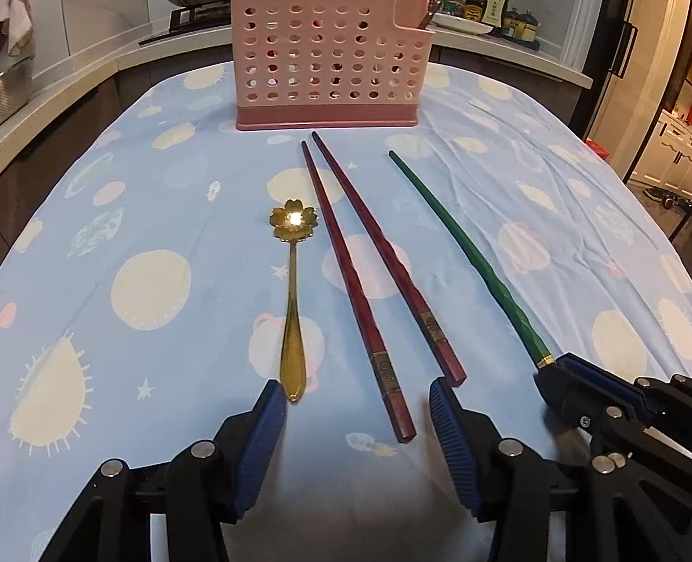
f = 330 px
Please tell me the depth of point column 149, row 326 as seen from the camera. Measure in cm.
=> Depth: 14.7 cm.
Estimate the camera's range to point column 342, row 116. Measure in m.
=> I'd estimate 0.294 m.
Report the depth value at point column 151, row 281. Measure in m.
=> Roughly 0.165 m.
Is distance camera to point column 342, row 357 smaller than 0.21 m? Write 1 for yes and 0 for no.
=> 1
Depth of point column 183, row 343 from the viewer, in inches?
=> About 5.6 in.
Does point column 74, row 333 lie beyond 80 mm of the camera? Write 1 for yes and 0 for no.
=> 1
